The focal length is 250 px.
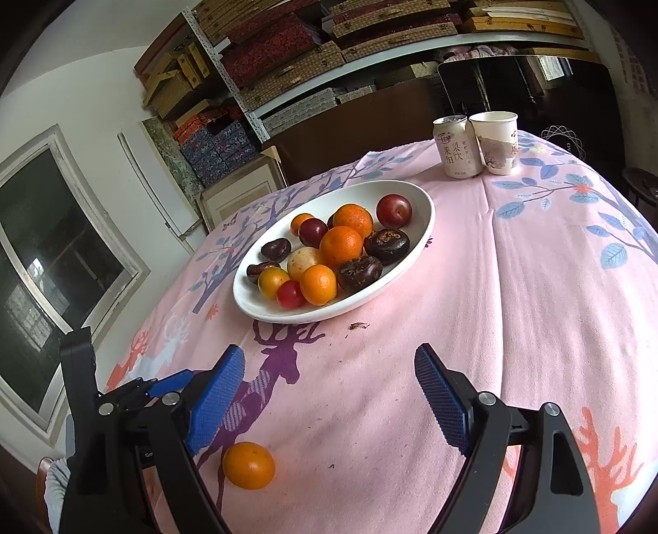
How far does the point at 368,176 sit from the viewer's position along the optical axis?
45.8cm

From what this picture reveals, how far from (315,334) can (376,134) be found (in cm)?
105.4

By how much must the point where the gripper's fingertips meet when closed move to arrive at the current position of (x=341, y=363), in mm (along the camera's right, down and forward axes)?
(7, 30, 66)

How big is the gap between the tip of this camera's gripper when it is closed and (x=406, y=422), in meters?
0.072

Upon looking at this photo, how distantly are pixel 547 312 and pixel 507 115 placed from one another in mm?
293

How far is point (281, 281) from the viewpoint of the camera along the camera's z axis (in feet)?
0.855

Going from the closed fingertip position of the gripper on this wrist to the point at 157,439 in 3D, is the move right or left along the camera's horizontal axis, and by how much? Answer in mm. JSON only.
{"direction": "left", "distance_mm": 51}

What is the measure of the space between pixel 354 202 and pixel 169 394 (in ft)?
1.155

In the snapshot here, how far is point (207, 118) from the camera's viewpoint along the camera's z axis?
1.235 m

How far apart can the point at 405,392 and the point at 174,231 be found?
62.13 inches

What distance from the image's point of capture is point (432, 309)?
0.193 metres

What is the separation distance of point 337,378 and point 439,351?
7.9 centimetres

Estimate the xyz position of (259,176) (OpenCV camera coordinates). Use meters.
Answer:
(-0.372, -0.540, 1.205)

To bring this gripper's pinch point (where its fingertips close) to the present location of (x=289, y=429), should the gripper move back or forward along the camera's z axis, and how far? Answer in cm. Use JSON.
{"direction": "forward", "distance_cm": 3.9}

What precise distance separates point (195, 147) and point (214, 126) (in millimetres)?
180

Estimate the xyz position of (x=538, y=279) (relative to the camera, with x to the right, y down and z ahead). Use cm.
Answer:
(16.5, 0.0, 15.2)

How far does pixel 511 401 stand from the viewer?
110 millimetres

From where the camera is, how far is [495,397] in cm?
6.8

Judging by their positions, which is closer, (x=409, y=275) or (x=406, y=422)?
(x=406, y=422)

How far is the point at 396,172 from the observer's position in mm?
425

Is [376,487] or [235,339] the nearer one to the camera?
[376,487]

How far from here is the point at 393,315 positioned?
20.8 centimetres

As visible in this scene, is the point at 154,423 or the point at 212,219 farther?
the point at 212,219

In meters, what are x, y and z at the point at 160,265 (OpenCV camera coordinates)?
(-0.979, -0.086, 1.217)

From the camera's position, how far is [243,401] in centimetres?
20.5

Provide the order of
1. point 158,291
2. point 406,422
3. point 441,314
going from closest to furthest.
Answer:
point 406,422, point 441,314, point 158,291

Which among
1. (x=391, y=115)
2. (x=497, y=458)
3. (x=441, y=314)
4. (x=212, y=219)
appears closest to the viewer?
(x=497, y=458)
